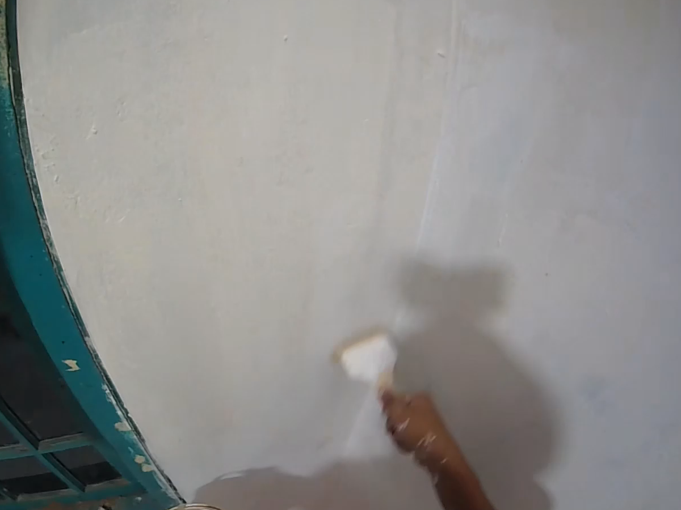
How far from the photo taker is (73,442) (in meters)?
0.393

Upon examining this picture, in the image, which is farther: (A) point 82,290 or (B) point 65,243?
(A) point 82,290

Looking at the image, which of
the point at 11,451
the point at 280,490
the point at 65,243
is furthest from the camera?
the point at 280,490

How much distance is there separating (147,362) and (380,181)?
0.312 meters

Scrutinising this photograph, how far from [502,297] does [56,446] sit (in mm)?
702

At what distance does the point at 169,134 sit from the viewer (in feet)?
0.729

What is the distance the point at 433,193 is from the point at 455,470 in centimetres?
33.1

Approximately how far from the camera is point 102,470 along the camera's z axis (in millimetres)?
555

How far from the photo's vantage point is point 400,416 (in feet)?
1.238

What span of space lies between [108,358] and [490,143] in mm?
449

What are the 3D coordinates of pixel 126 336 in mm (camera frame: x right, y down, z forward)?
(-200, 78, 279)

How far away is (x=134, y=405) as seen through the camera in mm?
329

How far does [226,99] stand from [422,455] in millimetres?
417

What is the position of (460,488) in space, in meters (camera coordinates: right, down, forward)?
(0.154, 0.267, 0.325)

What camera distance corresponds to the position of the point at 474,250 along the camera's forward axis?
0.385 m

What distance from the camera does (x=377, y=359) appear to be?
454 millimetres

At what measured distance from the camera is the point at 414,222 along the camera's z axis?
1.436ft

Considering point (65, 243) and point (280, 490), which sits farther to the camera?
point (280, 490)

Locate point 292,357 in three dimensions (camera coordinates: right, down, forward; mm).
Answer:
(-60, 133, 439)

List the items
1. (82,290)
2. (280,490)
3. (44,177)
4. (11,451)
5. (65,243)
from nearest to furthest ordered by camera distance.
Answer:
(44,177) → (65,243) → (82,290) → (11,451) → (280,490)

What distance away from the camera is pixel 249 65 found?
23.1 centimetres

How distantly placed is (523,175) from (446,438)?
0.293 m
